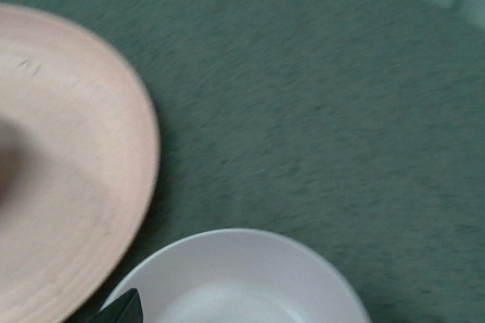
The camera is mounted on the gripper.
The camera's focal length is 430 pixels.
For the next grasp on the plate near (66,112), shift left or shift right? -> Left.
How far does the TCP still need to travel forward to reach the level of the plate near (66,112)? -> 200 millimetres.
